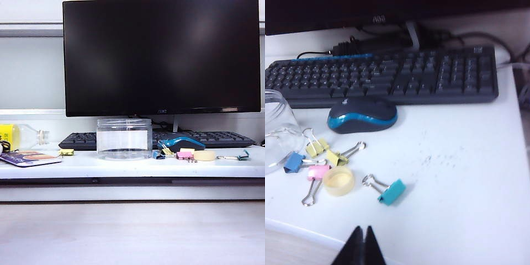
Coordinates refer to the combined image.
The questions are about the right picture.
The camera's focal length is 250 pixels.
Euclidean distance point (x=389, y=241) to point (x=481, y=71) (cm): 27.2
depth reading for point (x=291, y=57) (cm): 65.2
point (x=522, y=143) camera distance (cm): 27.8
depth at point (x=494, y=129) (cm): 30.4
